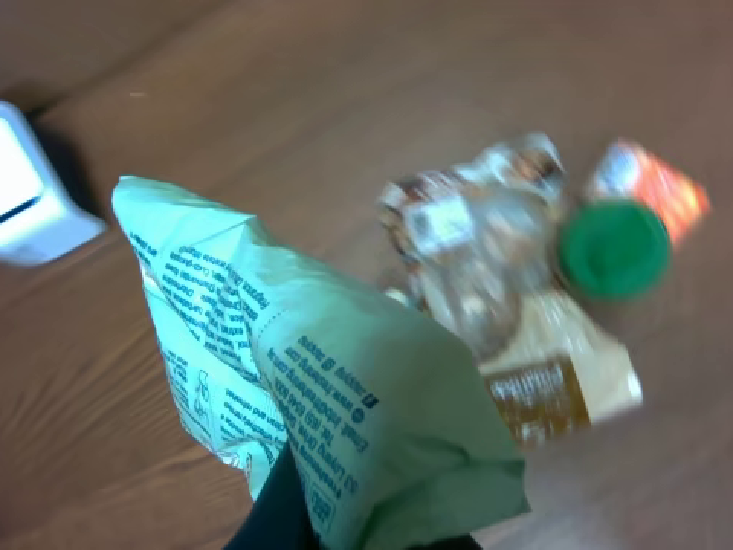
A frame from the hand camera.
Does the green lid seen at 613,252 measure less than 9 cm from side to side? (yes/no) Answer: Yes.
